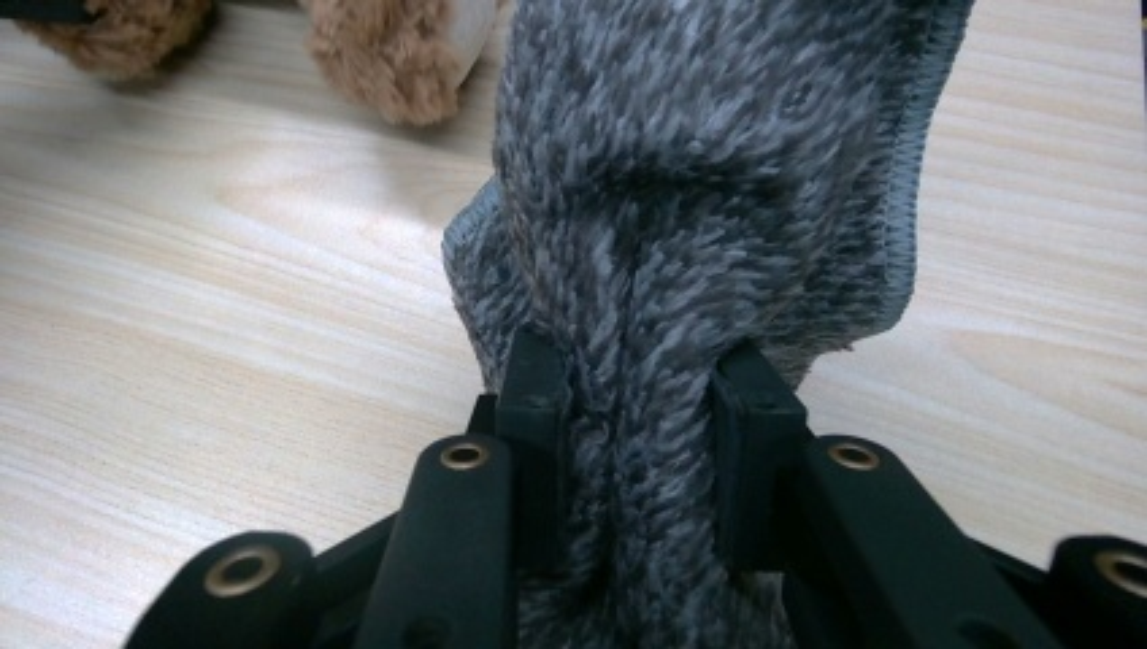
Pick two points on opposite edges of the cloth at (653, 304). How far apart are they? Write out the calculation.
Physical size ~ 7.7 cm
Opposite edges: (444, 261), (849, 345)
Size in the image = sqrt((849 - 444)**2 + (345 - 261)**2) = 414 px
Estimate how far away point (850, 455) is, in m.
0.074
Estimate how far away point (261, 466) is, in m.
0.171
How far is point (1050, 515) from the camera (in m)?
0.154
